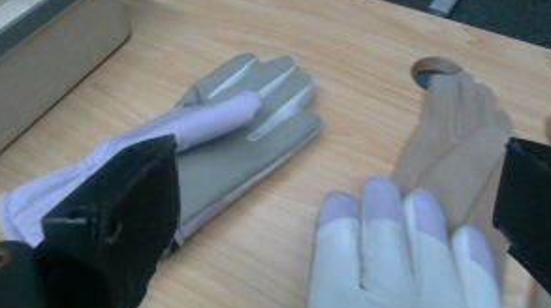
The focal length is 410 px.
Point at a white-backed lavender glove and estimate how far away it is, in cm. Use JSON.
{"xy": [407, 305], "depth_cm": 21.2}
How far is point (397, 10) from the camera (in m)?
0.442
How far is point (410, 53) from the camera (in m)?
0.399
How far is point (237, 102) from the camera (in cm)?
28.8
